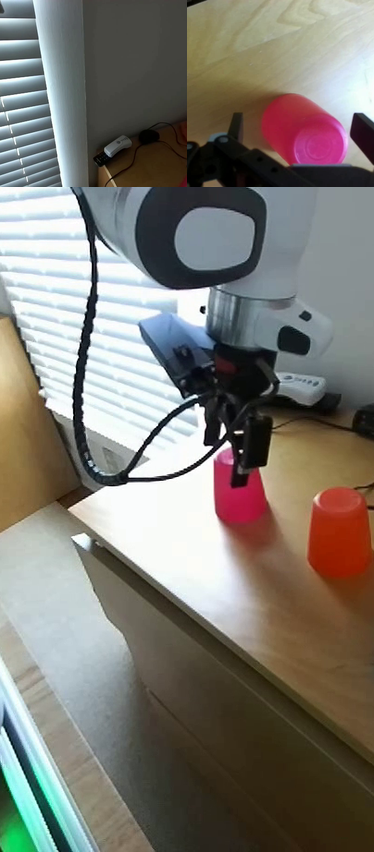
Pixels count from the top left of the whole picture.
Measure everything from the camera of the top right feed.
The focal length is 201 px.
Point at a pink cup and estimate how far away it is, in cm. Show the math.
Position in the image: (300, 128)
Edge pixels: (285, 160), (322, 109)
Size in the image = √((322 - 285)² + (160 - 109)²) = 63 px
Real size ≈ 5.7 cm
Depth = focal length · real size / size in the image = 201 · 5.7 / 63 = 18.2 cm
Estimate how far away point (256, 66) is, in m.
0.24
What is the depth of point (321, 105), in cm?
25.6
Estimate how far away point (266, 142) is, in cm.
25.2
